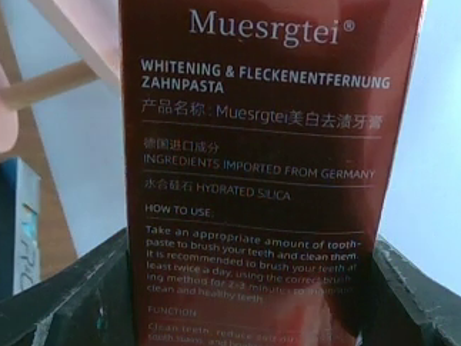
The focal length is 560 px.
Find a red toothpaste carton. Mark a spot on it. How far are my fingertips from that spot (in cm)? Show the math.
Where the fingertips would meet: at (250, 242), depth ≈ 14.8 cm
Red toothpaste carton: at (259, 160), depth ≈ 10.9 cm
Ahead = object depth - fingertip depth = 10.9 - 14.8 = -3.9 cm
Right of the fingertips ≈ 0.4 cm
Down from the fingertips ≈ -2.2 cm
Total distance = sqrt(ahead^2 + right^2 + down^2) = sqrt((-3.9)^2 + 0.4^2 + (-2.2)^2) = 4.5 cm
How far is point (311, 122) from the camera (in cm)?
10.6
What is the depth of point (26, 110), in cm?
80.7
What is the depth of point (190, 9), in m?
0.097
